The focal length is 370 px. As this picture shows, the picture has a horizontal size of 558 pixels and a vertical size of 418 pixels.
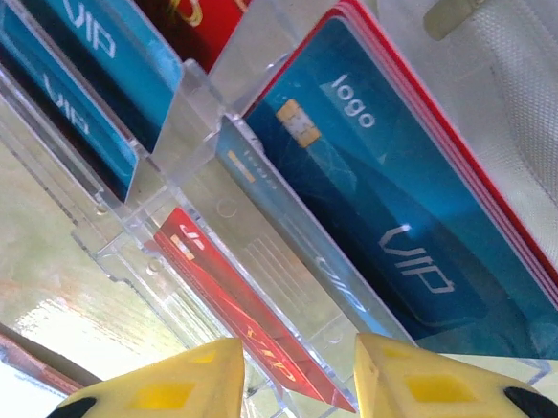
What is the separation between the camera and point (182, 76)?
3.39 inches

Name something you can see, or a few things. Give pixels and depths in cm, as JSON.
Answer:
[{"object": "red card", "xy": [236, 325], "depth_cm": 14.2}]

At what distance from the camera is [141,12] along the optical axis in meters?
0.083

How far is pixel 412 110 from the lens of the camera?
0.066 m

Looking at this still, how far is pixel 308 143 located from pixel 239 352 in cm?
5.2

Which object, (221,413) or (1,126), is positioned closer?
(221,413)

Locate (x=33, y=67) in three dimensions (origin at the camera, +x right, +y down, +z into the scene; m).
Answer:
(-0.077, -0.045, 0.118)

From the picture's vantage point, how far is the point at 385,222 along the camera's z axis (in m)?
0.086

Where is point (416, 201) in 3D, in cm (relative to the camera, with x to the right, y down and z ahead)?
(2.9, -0.2, 7.6)

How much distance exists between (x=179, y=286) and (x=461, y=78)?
0.151m

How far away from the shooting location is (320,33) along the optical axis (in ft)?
0.224

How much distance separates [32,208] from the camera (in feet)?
0.575

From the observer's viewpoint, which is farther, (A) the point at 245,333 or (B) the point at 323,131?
(A) the point at 245,333

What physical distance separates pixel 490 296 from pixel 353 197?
3.6cm

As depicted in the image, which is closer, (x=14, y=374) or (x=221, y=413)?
(x=221, y=413)

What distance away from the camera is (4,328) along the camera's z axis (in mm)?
179

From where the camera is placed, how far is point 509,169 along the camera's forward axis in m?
0.144

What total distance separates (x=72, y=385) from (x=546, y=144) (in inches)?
8.72
